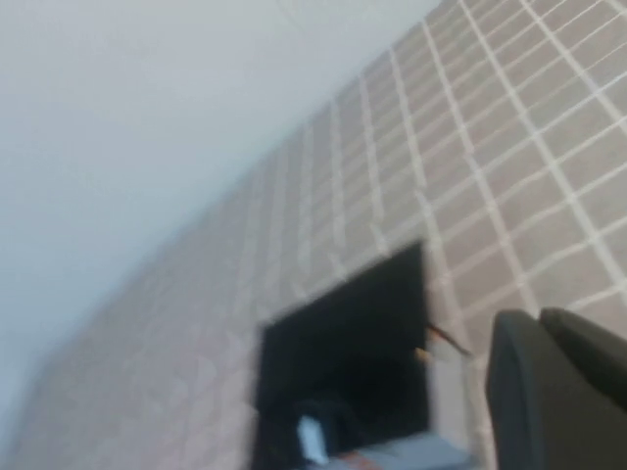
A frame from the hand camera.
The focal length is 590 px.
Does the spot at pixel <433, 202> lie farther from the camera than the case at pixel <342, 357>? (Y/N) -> Y
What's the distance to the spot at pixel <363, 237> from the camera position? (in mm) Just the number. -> 519
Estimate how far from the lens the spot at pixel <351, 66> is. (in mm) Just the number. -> 734
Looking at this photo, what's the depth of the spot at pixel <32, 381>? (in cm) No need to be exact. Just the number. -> 108
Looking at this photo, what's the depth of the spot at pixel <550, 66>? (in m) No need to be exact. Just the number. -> 0.47
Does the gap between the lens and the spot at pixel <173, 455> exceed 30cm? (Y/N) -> Y
